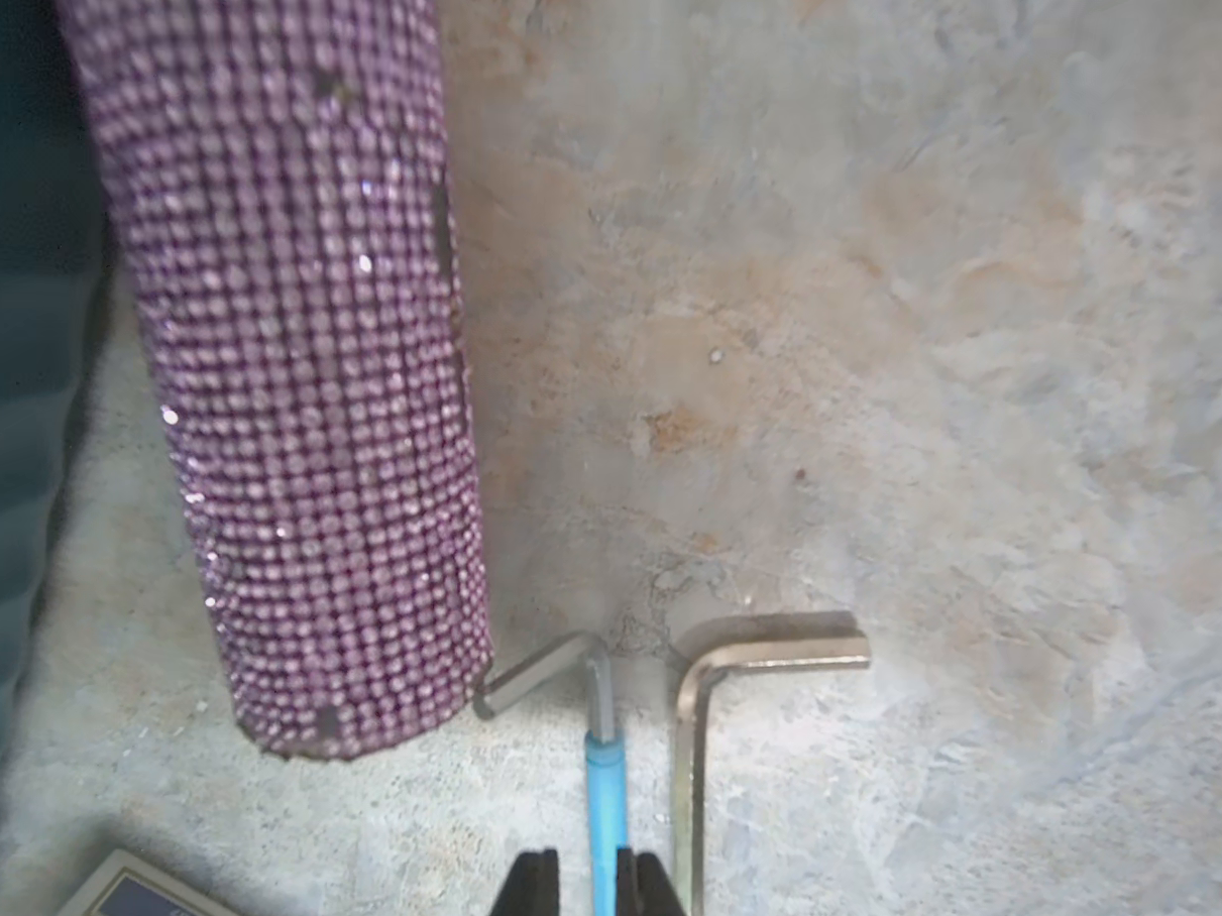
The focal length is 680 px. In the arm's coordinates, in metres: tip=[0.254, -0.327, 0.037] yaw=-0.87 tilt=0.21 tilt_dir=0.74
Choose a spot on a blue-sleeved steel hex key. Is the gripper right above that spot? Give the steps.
Blue-sleeved steel hex key: pixel (606, 801)
Spot straight below the gripper: (600, 757)
Gap right in the picture ≈ 0.001 m
Gap up in the picture ≈ -0.008 m
Picture right, in the arm's axes = (cos(yaw), sin(yaw)) = (cos(-0.87), sin(-0.87)) = (0.645, -0.764)
Picture up, in the arm's axes = (-sin(yaw), cos(yaw)) = (0.764, 0.645)
Move = gap right × picture right + gap up × picture up = 0.001 × (0.645, -0.764) + (-0.008) × (0.764, 0.645) = (-0.005, -0.006) m
Target = tip + move = (0.254, -0.327) + (-0.005, -0.006) = (0.249, -0.333) m
Distance to move = √((-0.005)² + (-0.006)²) = 0.008 m
Lined up (within 0.02 m)? 0.008 < 0.02, so yes
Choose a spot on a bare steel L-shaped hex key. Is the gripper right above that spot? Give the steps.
Bare steel L-shaped hex key: pixel (688, 771)
Spot straight below the gripper: (600, 757)
Gap right in the picture ≈ 0.016 m
Gap up in the picture ≈ -0.004 m
Picture right, in the arm's axes = (cos(yaw), sin(yaw)) = (cos(-0.87), sin(-0.87)) = (0.645, -0.764)
Picture up, in the arm's axes = (-sin(yaw), cos(yaw)) = (0.764, 0.645)
Move = gap right × picture right + gap up × picture up = 0.016 × (0.645, -0.764) + (-0.004) × (0.764, 0.645) = (0.007, -0.015) m
Target = tip + move = (0.254, -0.327) + (0.007, -0.015) = (0.261, -0.342) m
Distance to move = √(0.007² + (-0.015)²) = 0.017 m
Lined up (within 0.02 m)? 0.017 < 0.02, so yes
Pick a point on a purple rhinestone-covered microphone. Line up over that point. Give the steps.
Purple rhinestone-covered microphone: pixel (300, 330)
Spot straight below the gripper: (600, 757)
Gap right in the picture ≈ -0.031 m
Gap up in the picture ≈ 0.069 m
Picture right, in the arm's axes = (cos(yaw), sin(yaw)) = (cos(-0.87), sin(-0.87)) = (0.645, -0.764)
Picture up, in the arm's axes = (-sin(yaw), cos(yaw)) = (0.764, 0.645)
Move = gap right × picture right + gap up × picture up = -0.031 × (0.645, -0.764) + 0.069 × (0.764, 0.645) = (0.033, 0.068) m
Target = tip + move = (0.254, -0.327) + (0.033, 0.068) = (0.287, -0.259) m
Distance to move = √(0.033² + 0.068²) = 0.076 m
Already lined up (within 0.02 m)? 0.076 ≥ 0.02, so no
